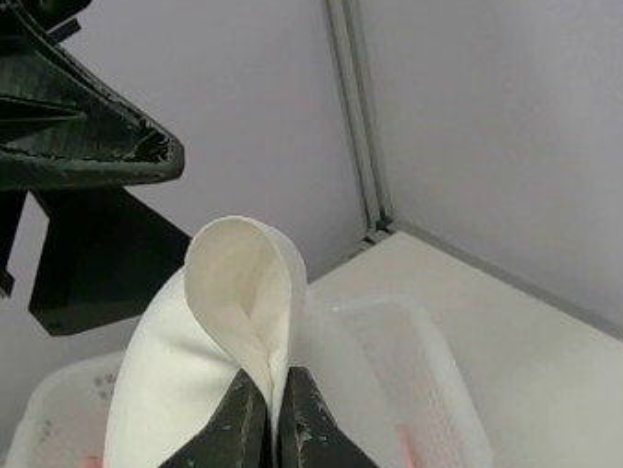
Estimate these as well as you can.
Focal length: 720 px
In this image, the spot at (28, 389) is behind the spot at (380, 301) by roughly 15cm.
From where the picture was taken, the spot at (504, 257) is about 81cm away.
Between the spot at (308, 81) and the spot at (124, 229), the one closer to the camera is the spot at (124, 229).
